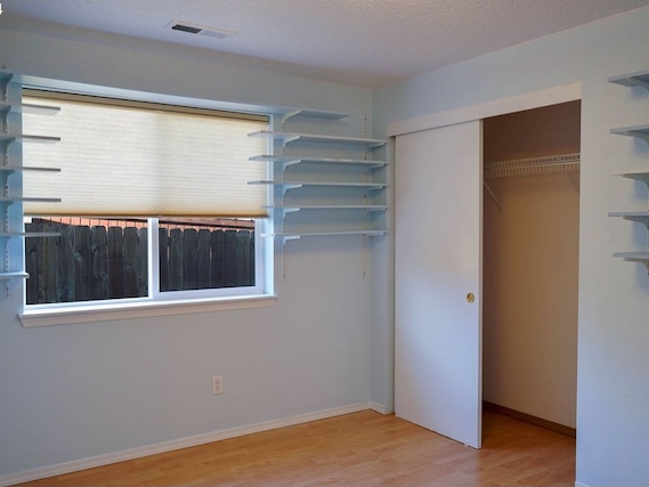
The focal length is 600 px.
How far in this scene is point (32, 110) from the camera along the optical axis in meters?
3.17

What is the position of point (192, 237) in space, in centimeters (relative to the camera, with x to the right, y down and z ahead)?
(-88, -4, 401)

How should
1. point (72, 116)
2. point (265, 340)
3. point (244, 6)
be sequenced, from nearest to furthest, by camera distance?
1. point (244, 6)
2. point (72, 116)
3. point (265, 340)

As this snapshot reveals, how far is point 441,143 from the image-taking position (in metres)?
4.03

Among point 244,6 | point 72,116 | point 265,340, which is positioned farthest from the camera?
point 265,340

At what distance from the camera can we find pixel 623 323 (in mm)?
2982

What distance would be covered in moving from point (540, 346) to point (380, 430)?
4.21ft

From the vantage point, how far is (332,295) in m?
4.46

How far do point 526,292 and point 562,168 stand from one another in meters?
0.93

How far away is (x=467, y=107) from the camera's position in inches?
151

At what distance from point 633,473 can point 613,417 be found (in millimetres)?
268

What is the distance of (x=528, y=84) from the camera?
3445mm

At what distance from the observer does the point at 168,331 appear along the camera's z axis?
3745 mm

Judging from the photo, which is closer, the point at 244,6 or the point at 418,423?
the point at 244,6

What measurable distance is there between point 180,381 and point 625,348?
254cm

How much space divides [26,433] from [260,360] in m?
1.48

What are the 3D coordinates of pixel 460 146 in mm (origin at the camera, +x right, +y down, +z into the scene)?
(874, -625, 3903)

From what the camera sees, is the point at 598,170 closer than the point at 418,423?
Yes

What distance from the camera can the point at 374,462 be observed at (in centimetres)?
360

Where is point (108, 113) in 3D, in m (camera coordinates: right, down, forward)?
(-1.29, -0.78, 3.58)

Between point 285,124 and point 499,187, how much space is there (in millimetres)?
1689

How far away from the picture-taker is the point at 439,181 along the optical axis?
4.06 meters
